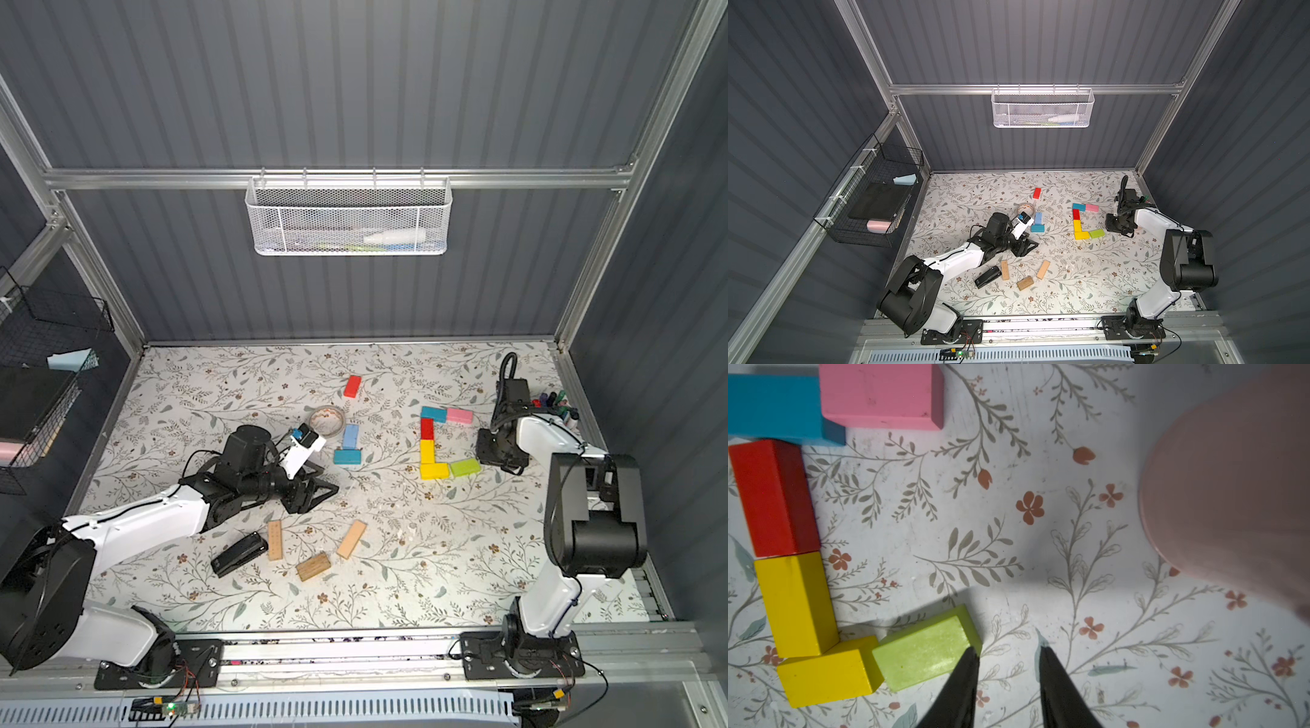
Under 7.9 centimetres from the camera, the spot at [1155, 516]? No
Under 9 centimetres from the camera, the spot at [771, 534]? No
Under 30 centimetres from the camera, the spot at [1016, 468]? Yes
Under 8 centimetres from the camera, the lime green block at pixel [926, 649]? No
